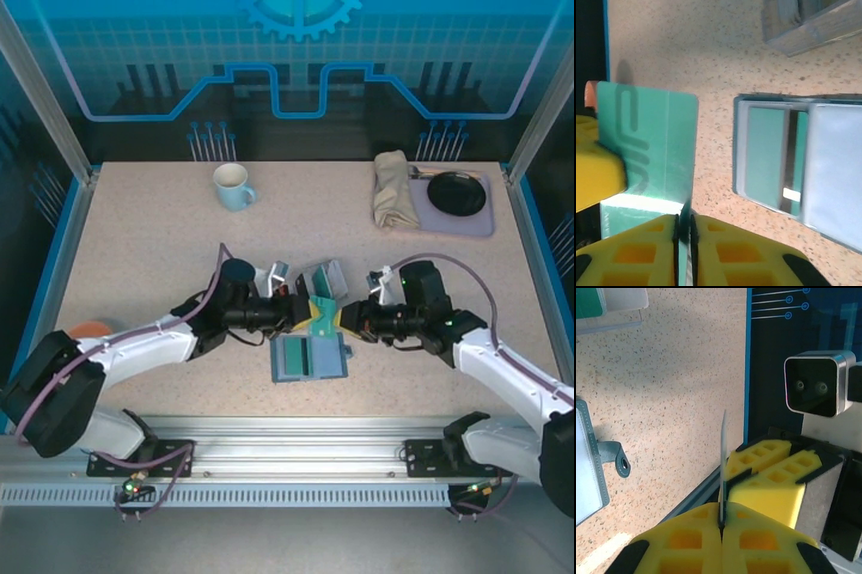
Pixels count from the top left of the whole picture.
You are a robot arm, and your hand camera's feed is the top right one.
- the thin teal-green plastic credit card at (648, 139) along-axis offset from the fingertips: 17 mm.
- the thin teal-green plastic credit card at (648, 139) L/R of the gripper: Left.
